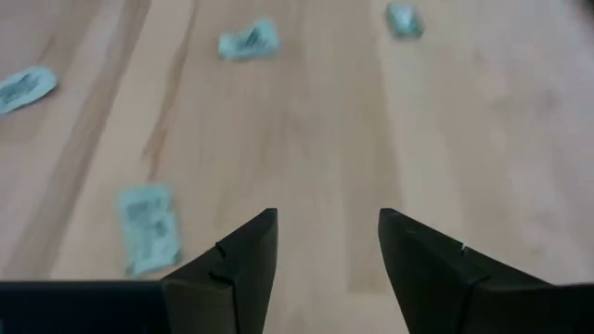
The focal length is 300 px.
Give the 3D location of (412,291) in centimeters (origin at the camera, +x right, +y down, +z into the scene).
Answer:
(3.1, 3.4, 8.1)

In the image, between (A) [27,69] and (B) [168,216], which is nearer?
(B) [168,216]

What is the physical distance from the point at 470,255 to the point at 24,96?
31.2 cm

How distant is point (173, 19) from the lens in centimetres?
29.4

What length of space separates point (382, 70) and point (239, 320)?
28.0 cm

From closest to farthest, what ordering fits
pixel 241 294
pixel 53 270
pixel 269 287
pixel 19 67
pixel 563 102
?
pixel 241 294, pixel 269 287, pixel 53 270, pixel 19 67, pixel 563 102

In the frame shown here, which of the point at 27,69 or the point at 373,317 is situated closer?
the point at 373,317

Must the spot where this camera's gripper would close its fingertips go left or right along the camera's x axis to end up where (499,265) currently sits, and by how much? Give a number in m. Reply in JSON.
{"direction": "right", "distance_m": 0.033}

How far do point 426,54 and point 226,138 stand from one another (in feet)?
0.741

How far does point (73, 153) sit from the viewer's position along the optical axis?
218mm

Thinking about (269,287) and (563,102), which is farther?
(563,102)

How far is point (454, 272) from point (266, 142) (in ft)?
0.632

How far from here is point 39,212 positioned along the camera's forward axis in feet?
0.646

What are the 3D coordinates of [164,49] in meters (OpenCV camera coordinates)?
(-0.124, -0.110, 0.275)

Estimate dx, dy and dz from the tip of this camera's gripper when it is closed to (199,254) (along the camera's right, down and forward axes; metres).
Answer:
(-0.076, 0.038, 0.087)

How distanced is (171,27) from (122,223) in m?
0.196

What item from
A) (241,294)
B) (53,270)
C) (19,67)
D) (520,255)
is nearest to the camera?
(241,294)

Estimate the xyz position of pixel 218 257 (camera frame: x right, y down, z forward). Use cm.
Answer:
(-1.8, 2.0, 6.8)

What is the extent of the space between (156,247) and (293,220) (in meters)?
0.092

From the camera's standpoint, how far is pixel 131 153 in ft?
0.734

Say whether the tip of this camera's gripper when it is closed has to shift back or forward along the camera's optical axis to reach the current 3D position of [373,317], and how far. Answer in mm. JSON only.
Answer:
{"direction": "forward", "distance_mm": 81}

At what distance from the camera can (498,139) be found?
0.270 metres

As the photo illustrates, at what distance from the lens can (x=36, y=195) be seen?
0.661 ft

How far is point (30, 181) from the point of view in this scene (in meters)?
0.205

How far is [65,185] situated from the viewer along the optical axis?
0.679 ft

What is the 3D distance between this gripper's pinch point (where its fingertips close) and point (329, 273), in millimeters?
105

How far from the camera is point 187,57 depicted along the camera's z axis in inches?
10.75
